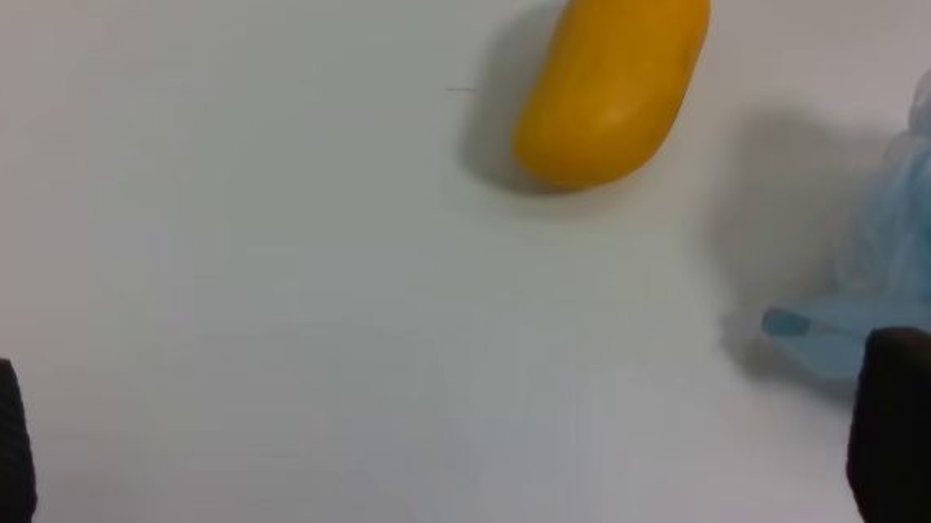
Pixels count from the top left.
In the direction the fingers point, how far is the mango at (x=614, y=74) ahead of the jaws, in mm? Around 203mm forward.
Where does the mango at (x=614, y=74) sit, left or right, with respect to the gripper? Right.
